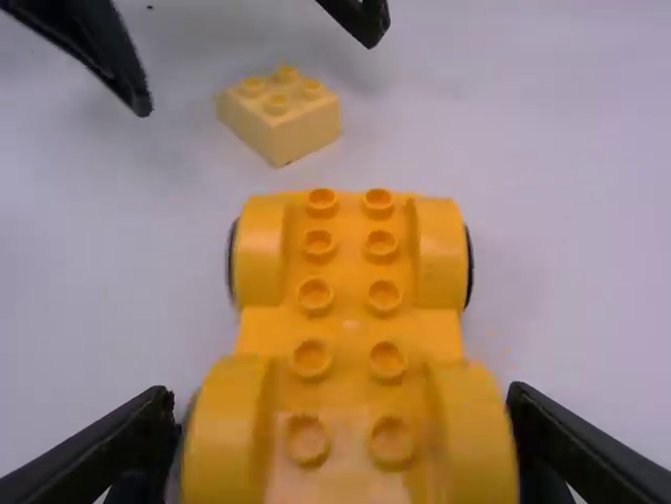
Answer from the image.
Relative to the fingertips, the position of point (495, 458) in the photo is lower.
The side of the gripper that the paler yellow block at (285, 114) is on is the left.
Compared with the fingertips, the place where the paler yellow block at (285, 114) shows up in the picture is higher.
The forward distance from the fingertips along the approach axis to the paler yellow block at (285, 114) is 9.1 cm.
